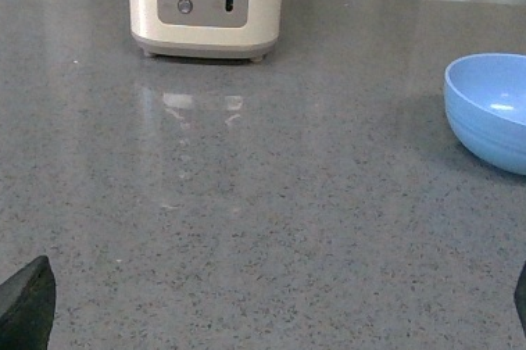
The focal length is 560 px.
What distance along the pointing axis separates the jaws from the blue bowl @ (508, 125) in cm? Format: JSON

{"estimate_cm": 24.1}

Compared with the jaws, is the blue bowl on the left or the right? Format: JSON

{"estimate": "right"}

